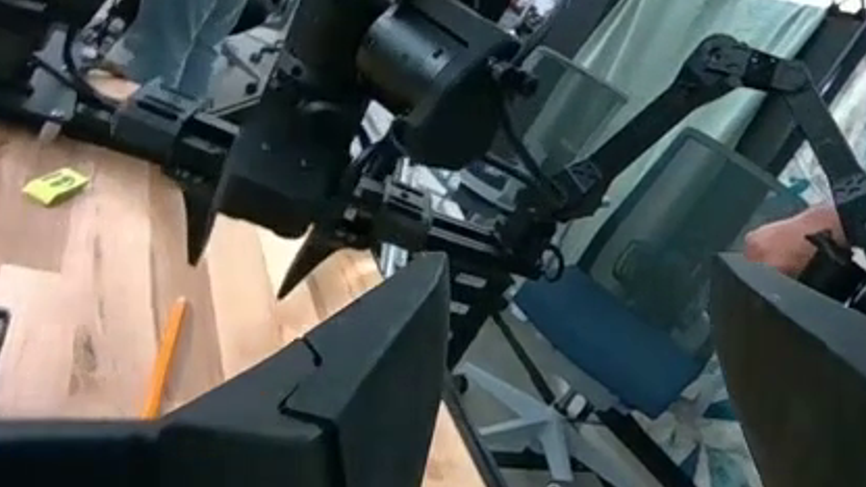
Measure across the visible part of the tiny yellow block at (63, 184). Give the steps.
Actual size ≈ 4.6 cm
Endpoints: (30, 197), (84, 176)
Apparent size = √((84 - 30)² + (197 - 176)²) = 58 px
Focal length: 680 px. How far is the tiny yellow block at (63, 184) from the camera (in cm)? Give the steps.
Depth = focal length · actual size / apparent size = 680 · 4.6 / 58 = 53.9 cm
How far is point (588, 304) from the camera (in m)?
2.043
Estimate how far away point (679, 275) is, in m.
2.154
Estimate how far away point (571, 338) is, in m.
1.848
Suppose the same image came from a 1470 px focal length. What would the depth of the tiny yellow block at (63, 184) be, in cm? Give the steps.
Depth = focal length · actual size / apparent size = 1470 · 4.6 / 58 = 116.6 cm
